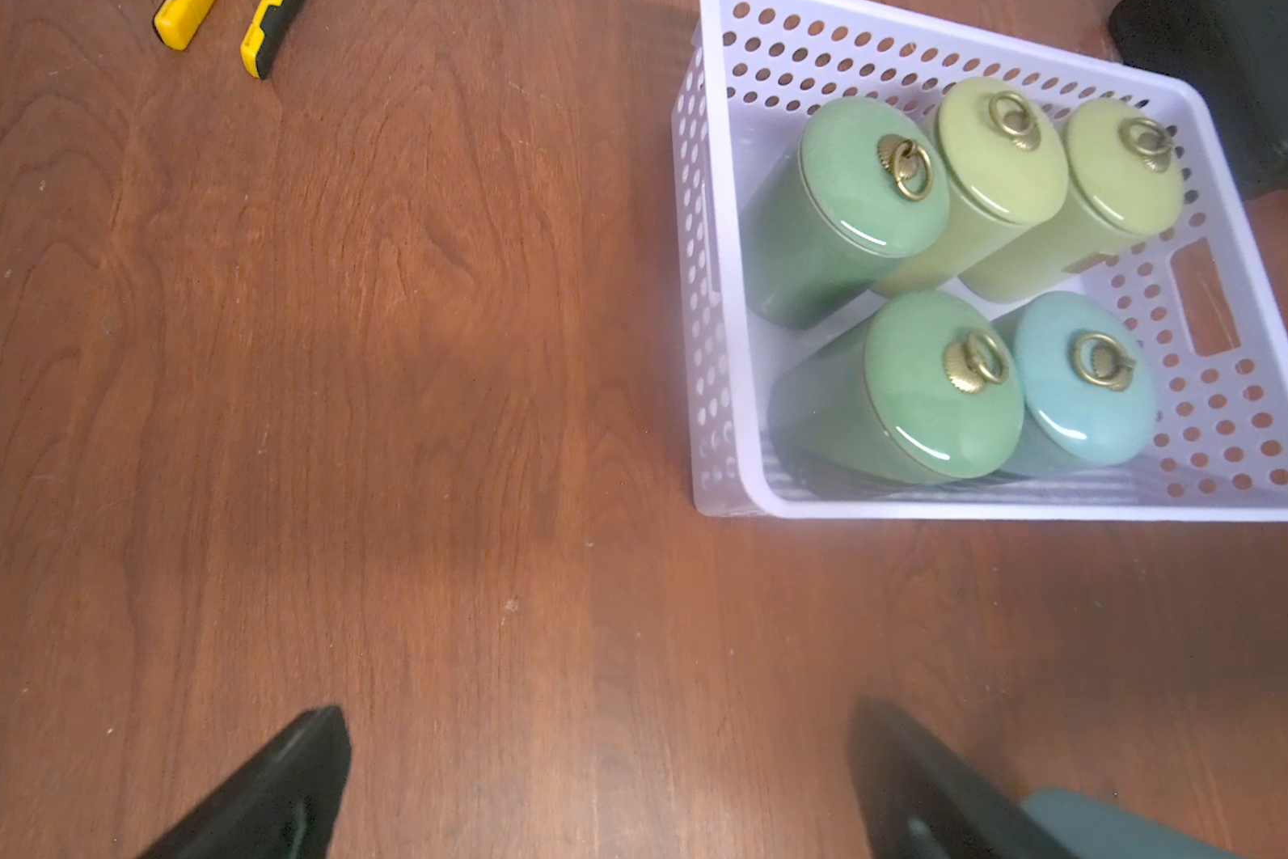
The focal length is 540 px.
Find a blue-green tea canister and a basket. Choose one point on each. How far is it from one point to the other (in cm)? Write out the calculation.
Blue-green tea canister: at (1086, 378), depth ≈ 24.0 cm
Basket: at (795, 44), depth ≈ 31.4 cm
Difference across the image ≈ 21.1 cm
Depth difference = 31.4 - 24.0 = 7.4 cm
Total distance = sqrt(difference across the image^2 + depth difference^2) = sqrt(21.1^2 + 7.4^2) = 22.4 cm
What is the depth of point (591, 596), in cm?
26.1
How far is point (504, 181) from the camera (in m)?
0.304
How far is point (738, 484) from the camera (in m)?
0.229
